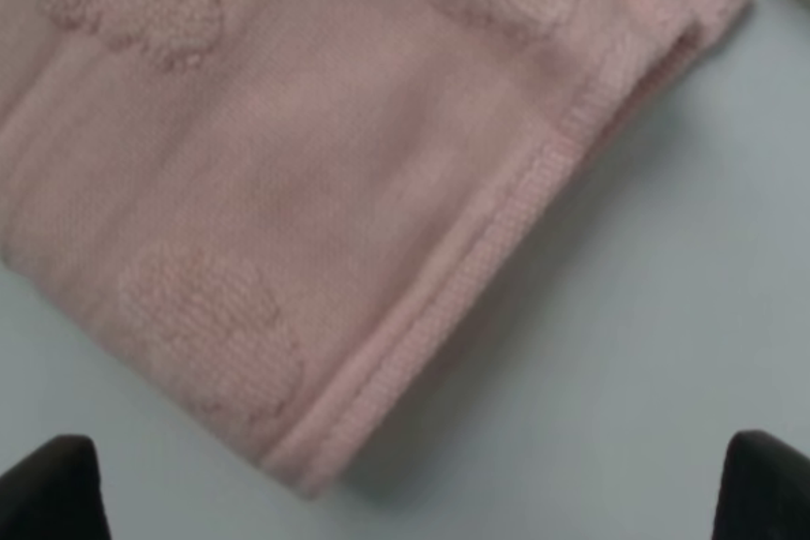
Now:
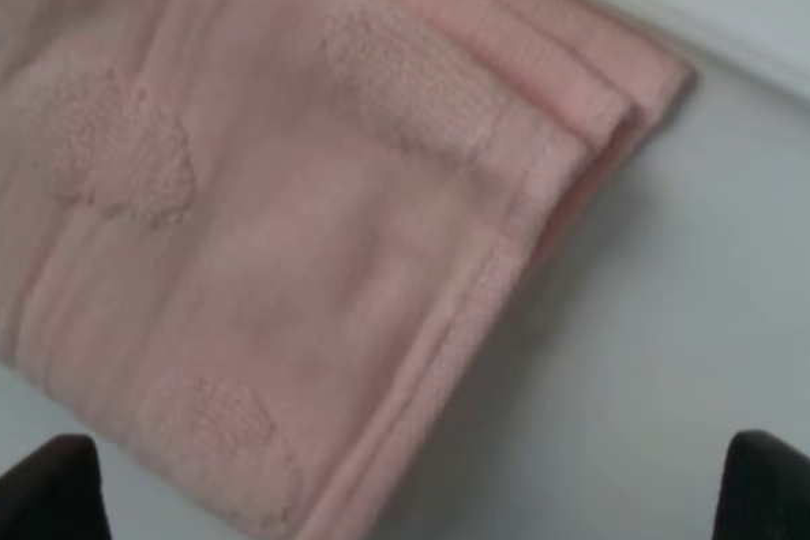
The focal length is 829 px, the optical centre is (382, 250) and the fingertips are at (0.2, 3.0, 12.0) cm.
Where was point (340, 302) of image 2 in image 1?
[373, 178]
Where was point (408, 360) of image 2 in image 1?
[438, 253]
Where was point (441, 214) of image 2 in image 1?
[496, 97]
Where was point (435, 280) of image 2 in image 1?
[480, 168]
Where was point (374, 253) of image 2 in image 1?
[418, 130]
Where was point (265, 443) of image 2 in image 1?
[267, 327]
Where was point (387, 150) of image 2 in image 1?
[447, 21]
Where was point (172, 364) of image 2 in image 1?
[166, 229]
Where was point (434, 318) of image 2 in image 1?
[472, 210]
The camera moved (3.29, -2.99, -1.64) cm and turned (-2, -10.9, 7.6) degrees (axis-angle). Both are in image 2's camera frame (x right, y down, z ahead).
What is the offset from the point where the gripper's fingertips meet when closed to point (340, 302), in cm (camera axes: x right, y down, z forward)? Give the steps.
Match in image 1: (373, 178)
Lens distortion: small
Corrected for the turn = (373, 178) rotated by (2, 10.9, -7.6) degrees = (520, 139)
Parallax in x = 520 - 340 = 180 px
Pixels from centre = 520 - 382 = 138 px
Depth = (focal length × move right - pixels from centre × move ahead) / parallax = (829 × 3.29 - 138 × (-1.64)) / 180 = (2727.41 - (-226.32)) / 180 = 2953.73 / 180 = 16.4 cm
Right of the camera = (x - centre x) × depth / focal length = (340 - 382) × 16.4 / 829 = -0.8 cm
Down from the camera = (y - centre y) × depth / focal length = (302 - 250) × 16.4 / 829 = 1.0 cm
Offset = (right, down, depth) - fingertips = (-0.8, 1.0, 16.4) - (0.2, 3.0, 12.0) = (-1.0, -2.0, 4.4) cm
Would closing now pinch that exact spot? no
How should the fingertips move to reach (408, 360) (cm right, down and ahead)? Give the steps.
Match in image 1: (438, 253)
Lens distortion: small
Corrected for the turn = (438, 253) rotated by (2, 10.9, -7.6) degrees = (598, 205)
Parallax in x = 598 - 408 = 190 px
Pixels from centre = 598 - 382 = 216 px
Depth = (focal length × move right - pixels from centre × move ahead) / parallax = (829 × 3.29 - 216 × (-1.64)) / 190 = (2727.41 - (-354.24)) / 190 = 3081.65 / 190 = 16.2 cm
Right of the camera = (x - centre x) × depth / focal length = (408 - 382) × 16.2 / 829 = 0.5 cm
Down from the camera = (y - centre y) × depth / focal length = (360 - 250) × 16.2 / 829 = 2.1 cm
Offset = (right, down, depth) - fingertips = (0.5, 2.1, 16.2) - (0.2, 3.0, 12.0) = (0.3, -0.9, 4.2) cm
Would closing now pinch that exact spot? no
